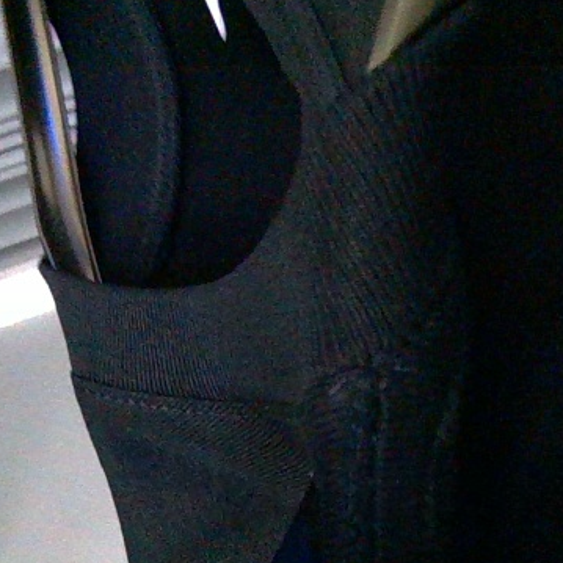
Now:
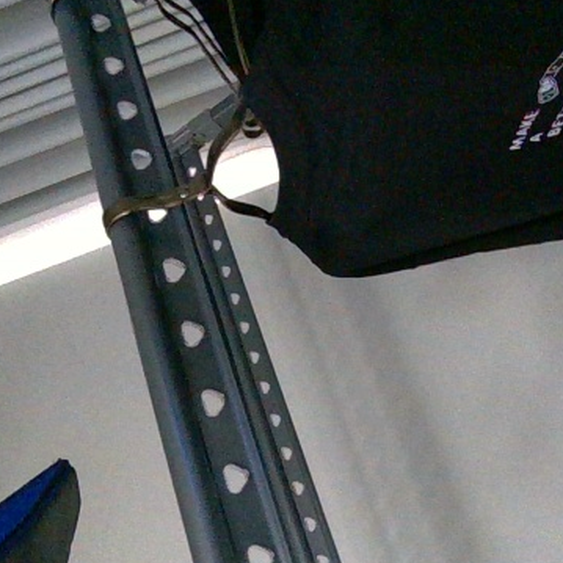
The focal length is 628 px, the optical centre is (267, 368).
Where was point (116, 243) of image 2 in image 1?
moved
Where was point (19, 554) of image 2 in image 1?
on the gripper
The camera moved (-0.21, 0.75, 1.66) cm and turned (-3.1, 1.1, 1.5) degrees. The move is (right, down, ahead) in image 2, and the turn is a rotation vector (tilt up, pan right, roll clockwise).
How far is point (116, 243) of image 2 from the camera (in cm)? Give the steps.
Match in image 1: it moved, so can't triangulate
Depth by eye ≈ 45.1 cm
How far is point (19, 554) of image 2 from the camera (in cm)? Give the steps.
Match in image 1: it moves with the camera, so can't triangulate
Depth by eye ≈ 8.1 cm
